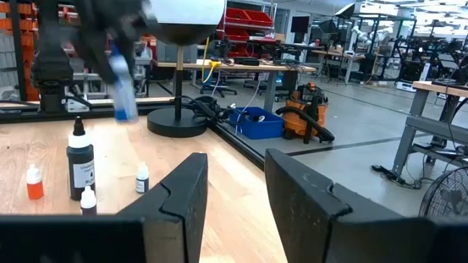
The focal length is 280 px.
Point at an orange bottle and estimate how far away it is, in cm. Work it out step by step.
Position in the image: (35, 185)
Edges: (33, 164), (36, 198)
Apparent span = √((36 − 33)² + (198 − 164)²) = 34 px
Real span ≈ 5.0 cm
Depth = focal length × real span / apparent span = 280 × 5.0 / 34 = 41.2 cm
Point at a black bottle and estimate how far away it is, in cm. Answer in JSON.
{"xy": [79, 150], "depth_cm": 37.2}
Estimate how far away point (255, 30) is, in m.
4.101
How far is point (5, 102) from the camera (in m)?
0.716
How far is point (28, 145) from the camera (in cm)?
54.1
